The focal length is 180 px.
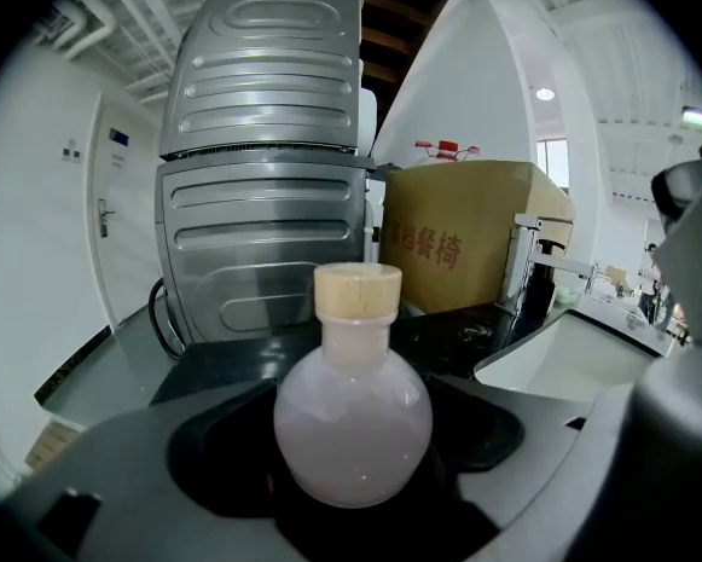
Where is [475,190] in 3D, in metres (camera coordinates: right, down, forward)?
(0.281, -0.209, 0.345)

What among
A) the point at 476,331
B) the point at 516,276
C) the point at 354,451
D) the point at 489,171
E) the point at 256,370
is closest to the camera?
the point at 354,451

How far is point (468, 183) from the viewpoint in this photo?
358 mm

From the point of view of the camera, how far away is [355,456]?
0.06m

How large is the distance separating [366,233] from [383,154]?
1.84 metres

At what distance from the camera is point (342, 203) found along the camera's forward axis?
1.364 feet

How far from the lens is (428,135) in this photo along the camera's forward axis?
111.3 centimetres

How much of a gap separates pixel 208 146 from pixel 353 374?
498 millimetres

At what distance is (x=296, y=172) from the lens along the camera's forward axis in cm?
36.2

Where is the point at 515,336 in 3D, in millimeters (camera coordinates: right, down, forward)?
(232, 76, 198)

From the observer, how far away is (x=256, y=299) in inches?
16.17

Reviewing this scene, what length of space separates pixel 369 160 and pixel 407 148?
1.38 meters

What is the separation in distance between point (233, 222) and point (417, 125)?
163.7 centimetres

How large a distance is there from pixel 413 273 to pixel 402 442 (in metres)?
0.57

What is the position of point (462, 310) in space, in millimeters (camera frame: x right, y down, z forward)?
(183, 47, 271)

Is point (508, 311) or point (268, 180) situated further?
point (268, 180)

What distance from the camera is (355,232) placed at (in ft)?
1.47

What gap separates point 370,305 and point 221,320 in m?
0.48

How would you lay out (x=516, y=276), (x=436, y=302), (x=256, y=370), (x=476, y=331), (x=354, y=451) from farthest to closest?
(x=436, y=302) → (x=516, y=276) → (x=476, y=331) → (x=256, y=370) → (x=354, y=451)

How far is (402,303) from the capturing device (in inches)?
26.71

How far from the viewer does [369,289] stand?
0.219ft

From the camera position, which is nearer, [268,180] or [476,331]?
[476,331]
